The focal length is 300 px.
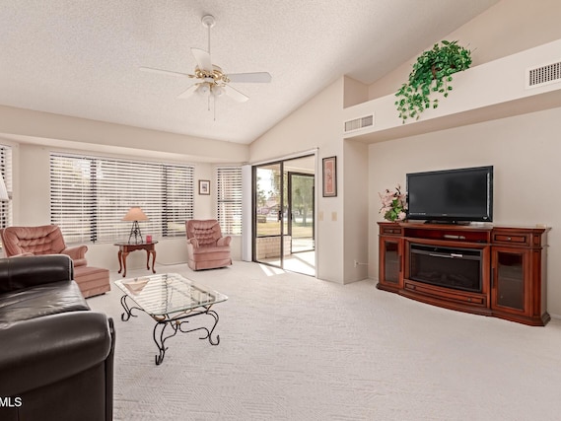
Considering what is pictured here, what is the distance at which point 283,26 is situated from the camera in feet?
11.1

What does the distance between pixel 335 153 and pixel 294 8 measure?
7.00 ft

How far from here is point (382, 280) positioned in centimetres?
442

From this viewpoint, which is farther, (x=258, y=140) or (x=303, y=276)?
(x=258, y=140)

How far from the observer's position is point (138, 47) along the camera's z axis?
331cm

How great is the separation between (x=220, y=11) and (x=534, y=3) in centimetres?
351

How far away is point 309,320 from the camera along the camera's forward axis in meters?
3.19

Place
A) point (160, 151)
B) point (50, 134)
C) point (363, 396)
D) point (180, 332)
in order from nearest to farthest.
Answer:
point (363, 396)
point (180, 332)
point (50, 134)
point (160, 151)

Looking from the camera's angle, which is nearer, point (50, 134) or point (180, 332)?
point (180, 332)

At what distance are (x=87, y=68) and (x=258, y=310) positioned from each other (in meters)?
3.55

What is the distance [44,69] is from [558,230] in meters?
6.10

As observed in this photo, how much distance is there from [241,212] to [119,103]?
3.31 metres

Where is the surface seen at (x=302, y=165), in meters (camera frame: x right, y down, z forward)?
(0.44, -0.95, 6.25)

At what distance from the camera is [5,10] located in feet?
8.52

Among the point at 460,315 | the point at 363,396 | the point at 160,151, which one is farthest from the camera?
the point at 160,151

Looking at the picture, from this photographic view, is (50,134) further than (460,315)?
Yes

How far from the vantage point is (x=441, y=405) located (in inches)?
74.0

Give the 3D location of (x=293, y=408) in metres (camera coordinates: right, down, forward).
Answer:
(0.07, 1.20, 1.82)

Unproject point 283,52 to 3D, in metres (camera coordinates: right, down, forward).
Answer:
(0.03, -2.01, 3.80)

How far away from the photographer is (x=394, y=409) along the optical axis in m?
1.83

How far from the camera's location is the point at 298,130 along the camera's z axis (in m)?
5.40

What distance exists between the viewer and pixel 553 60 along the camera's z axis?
114 inches

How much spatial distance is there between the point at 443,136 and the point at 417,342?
2.84 meters
